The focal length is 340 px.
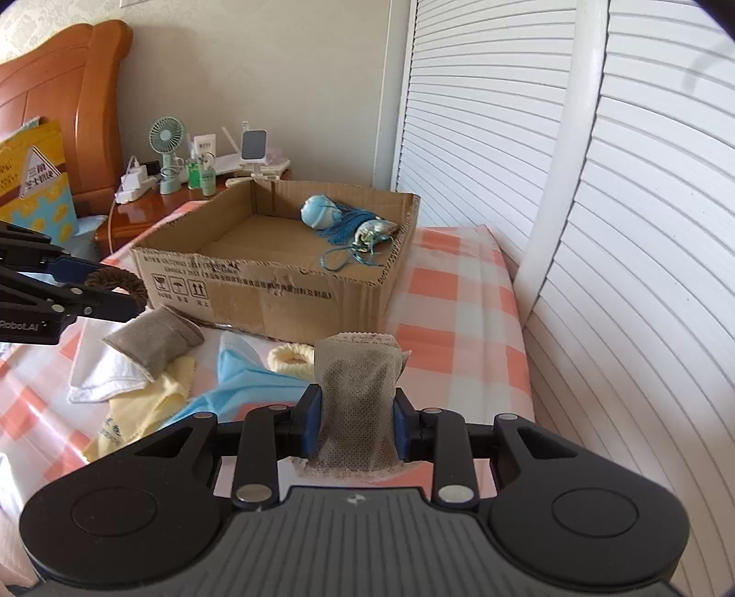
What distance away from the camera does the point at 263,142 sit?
0.73 m

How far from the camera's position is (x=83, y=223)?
66.4cm

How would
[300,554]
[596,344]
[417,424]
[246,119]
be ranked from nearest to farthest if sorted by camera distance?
[300,554] → [417,424] → [596,344] → [246,119]

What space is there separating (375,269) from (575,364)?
0.817ft

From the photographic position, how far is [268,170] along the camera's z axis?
0.83 meters

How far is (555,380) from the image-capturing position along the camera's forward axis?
0.36m

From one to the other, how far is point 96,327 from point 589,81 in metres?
0.55

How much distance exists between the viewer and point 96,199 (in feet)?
2.25

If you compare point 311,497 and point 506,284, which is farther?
point 506,284

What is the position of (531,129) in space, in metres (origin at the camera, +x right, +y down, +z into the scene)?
(0.229, -0.248, 0.369)

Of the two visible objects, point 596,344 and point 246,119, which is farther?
point 246,119

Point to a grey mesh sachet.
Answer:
(356, 404)

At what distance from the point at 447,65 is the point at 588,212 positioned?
0.52 metres

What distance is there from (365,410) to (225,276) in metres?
0.18

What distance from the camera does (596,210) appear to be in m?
0.27

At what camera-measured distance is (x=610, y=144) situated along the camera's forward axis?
0.23m

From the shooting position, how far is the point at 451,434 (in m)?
0.09

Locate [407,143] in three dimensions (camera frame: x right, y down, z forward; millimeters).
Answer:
(135, -488, 891)
